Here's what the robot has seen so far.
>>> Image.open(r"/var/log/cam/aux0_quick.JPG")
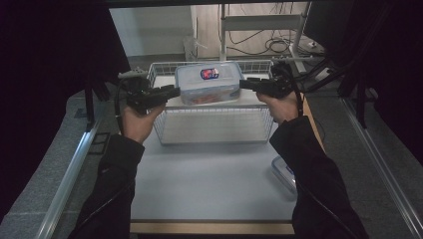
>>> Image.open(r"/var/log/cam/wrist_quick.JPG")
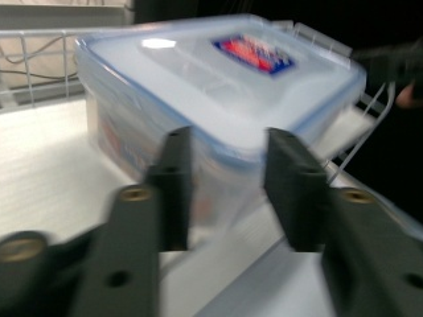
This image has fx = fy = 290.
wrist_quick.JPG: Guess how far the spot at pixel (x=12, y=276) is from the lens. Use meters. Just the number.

0.054

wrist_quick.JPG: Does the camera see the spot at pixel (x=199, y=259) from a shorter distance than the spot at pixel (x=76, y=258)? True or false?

false

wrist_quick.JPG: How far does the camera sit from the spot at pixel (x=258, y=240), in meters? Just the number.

0.395

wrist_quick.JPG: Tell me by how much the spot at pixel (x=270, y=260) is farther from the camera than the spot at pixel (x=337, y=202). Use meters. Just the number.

0.319

